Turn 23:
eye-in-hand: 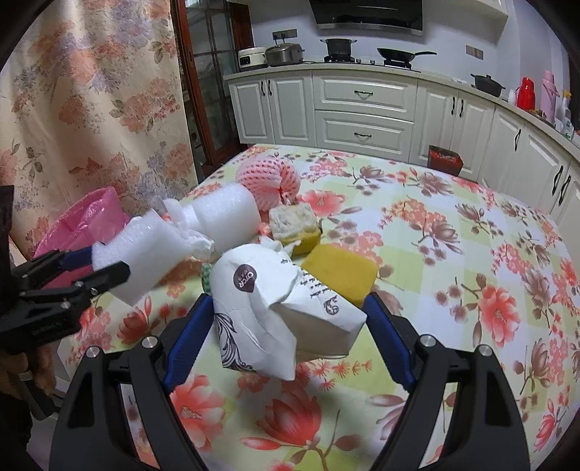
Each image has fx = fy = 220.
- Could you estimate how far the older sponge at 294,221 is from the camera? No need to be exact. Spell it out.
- twenty-five centimetres
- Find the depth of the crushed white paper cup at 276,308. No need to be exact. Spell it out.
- nine centimetres
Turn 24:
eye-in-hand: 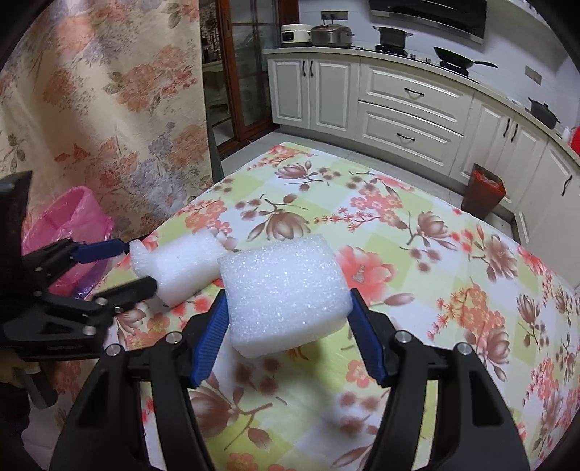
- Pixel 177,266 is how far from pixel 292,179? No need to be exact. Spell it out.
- twenty-one centimetres
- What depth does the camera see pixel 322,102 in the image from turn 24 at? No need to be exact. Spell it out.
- one hundred forty centimetres
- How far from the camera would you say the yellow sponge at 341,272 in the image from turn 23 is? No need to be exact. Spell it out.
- nineteen centimetres
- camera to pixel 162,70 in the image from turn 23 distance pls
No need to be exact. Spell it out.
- forty-three centimetres
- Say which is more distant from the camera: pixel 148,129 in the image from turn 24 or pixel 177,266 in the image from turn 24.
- pixel 148,129 in the image from turn 24
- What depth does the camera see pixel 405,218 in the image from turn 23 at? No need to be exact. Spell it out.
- twenty-eight centimetres
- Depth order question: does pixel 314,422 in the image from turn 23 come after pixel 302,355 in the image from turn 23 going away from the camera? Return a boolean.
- true
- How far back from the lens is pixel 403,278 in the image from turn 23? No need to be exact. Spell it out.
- twenty-two centimetres
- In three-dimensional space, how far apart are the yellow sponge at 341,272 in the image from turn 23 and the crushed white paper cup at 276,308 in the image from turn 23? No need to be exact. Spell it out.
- eleven centimetres
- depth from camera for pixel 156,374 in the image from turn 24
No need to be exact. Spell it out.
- five centimetres
